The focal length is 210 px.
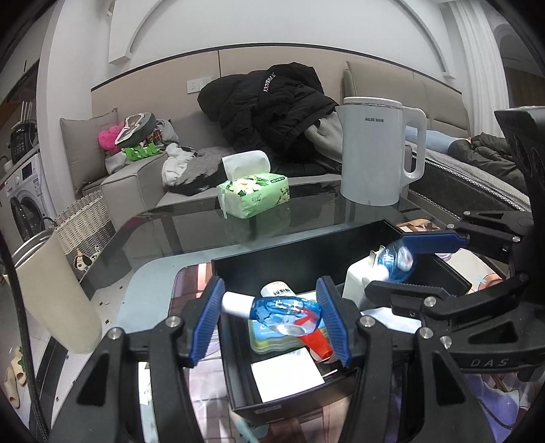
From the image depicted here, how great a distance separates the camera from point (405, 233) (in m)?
0.15

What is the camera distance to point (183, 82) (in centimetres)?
106.2

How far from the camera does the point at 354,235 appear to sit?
191 mm

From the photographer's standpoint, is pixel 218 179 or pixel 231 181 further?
pixel 218 179

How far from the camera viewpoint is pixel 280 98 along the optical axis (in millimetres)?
794

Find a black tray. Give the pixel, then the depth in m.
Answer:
[300, 245], 0.178 m

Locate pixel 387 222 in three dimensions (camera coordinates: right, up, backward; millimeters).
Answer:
(119, 5, -192)

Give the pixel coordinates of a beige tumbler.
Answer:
(51, 290)

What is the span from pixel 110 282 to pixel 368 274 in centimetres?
34.6

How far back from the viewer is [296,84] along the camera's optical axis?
0.89 meters

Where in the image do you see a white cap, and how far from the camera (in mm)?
(238, 305), 108 mm

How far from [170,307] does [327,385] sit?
19.7 cm

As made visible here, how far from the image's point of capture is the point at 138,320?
7.39 inches

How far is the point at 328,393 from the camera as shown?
81 mm

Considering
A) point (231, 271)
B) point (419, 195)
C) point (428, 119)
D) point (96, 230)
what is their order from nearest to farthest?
point (231, 271), point (96, 230), point (419, 195), point (428, 119)

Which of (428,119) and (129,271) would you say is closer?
(129,271)

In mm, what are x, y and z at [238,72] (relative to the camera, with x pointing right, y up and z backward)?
(-217, 1027, -1101)

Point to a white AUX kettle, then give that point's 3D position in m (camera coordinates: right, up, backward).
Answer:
(373,150), at (0.201, 0.151, -0.358)

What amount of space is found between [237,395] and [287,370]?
0.05m

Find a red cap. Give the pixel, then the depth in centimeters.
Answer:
[318, 345], 12.5 centimeters

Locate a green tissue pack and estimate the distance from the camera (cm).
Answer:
(253,192), 36.7 cm

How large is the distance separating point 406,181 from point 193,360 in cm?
49.2

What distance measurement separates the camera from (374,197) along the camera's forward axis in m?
0.40
